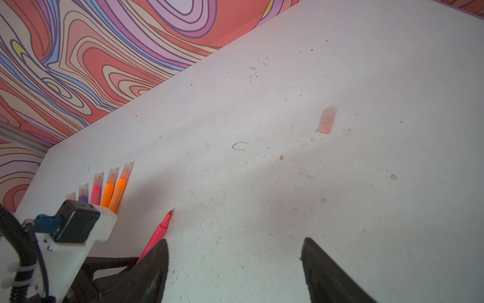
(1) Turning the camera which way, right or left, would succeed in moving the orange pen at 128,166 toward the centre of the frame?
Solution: Left.
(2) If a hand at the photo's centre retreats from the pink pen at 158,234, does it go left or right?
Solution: Right.
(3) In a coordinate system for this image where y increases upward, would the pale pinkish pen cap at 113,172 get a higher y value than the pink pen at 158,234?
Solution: Yes.
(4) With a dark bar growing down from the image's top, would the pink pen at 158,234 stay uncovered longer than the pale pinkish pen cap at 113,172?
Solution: Yes.
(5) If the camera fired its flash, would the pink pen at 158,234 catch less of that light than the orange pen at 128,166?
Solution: No.
